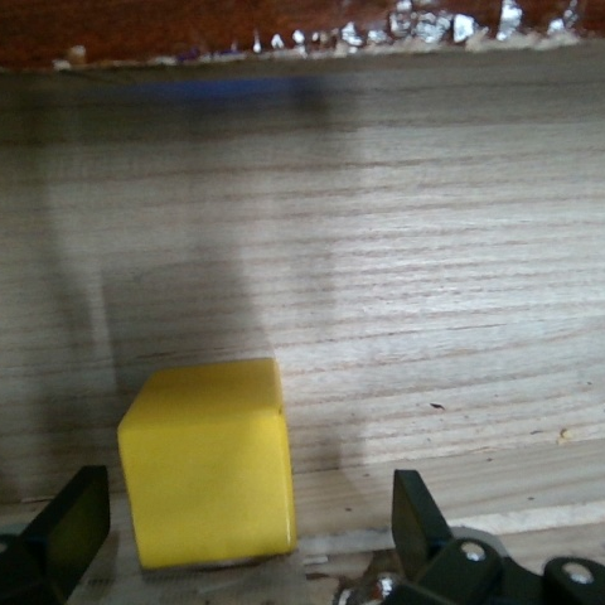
Which side would I find the block at pixel (213, 460) on relative to my fingers, left or right?
left
To aim straight at the block at pixel (213, 460), how far up or down in the end effector's frame should the gripper travel? No need to be exact.
up by 16 mm
I'd like the distance from the camera to the block at pixel (213, 460). No need to be exact.
roughly 144 mm
